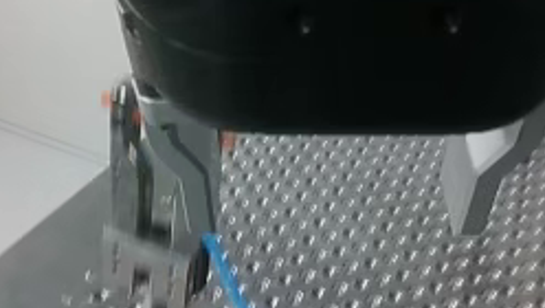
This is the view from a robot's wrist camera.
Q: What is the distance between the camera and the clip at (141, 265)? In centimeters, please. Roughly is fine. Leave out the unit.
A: 20
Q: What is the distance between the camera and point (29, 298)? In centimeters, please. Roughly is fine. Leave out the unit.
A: 34
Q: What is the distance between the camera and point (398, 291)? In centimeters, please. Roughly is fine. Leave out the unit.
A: 38
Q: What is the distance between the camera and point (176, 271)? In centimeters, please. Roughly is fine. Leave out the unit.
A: 20
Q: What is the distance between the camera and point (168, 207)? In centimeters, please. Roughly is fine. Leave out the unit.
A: 20
